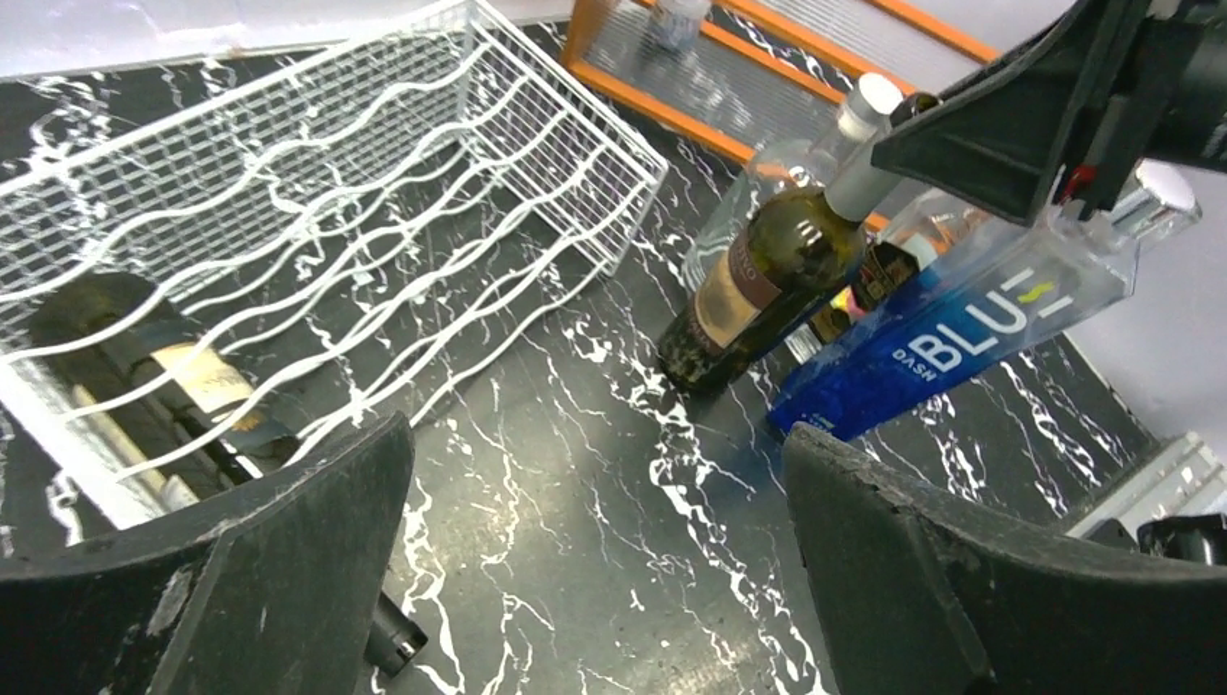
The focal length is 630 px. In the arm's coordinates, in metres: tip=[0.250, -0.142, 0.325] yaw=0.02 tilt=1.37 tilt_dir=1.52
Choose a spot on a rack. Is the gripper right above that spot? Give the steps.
Rack: pixel (385, 203)
Where the gripper would land: (459, 590)
Gap right in the image ≈ -0.094 m
Gap up in the image ≈ 0.307 m
Image right, in the arm's axes = (cos(yaw), sin(yaw)) = (cos(0.02), sin(0.02)) = (1.000, 0.020)
Image up, in the arm's axes = (-sin(yaw), cos(yaw)) = (-0.020, 1.000)
Move = gap right × image right + gap up × image up = -0.094 × (1.000, 0.020) + 0.307 × (-0.020, 1.000) = (-0.100, 0.305) m
New position = tip + move = (0.250, -0.142) + (-0.100, 0.305) = (0.150, 0.163) m
Length of the move = √((-0.100)² + 0.305²) = 0.321 m
Lined up (within 0.02 m)? 0.321 ≥ 0.02, so no
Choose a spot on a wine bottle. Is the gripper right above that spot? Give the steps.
Wine bottle: pixel (104, 369)
Where the gripper would land: (459, 590)
Gap right in the image ≈ -0.214 m
Gap up in the image ≈ 0.099 m
Image right, in the arm's axes = (cos(yaw), sin(yaw)) = (cos(0.02), sin(0.02)) = (1.000, 0.020)
Image up, in the arm's axes = (-sin(yaw), cos(yaw)) = (-0.020, 1.000)
Move = gap right × image right + gap up × image up = -0.214 × (1.000, 0.020) + 0.099 × (-0.020, 1.000) = (-0.216, 0.095) m
New position = tip + move = (0.250, -0.142) + (-0.216, 0.095) = (0.034, -0.047) m
Length of the move = √((-0.216)² + 0.095²) = 0.236 m
Lined up (within 0.02 m)? 0.236 ≥ 0.02, so no
